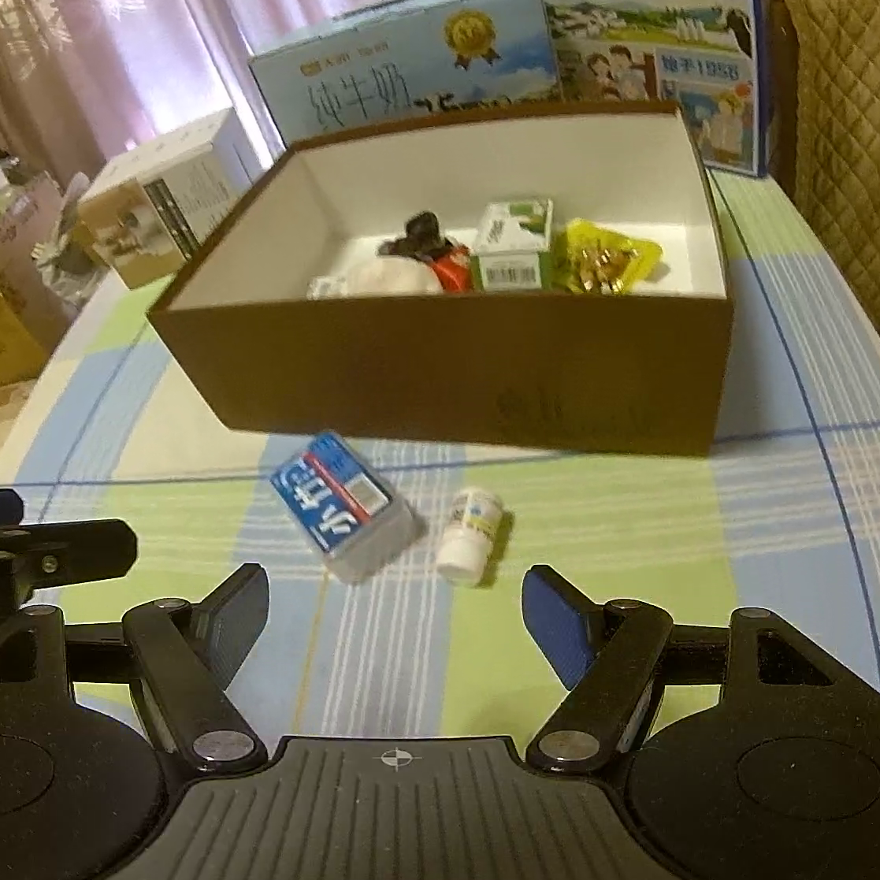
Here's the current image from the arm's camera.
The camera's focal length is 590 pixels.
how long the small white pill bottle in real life Around 50 millimeters, longest side.
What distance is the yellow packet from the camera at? The depth is 406 millimeters.
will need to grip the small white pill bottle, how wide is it Approximately 27 millimeters.
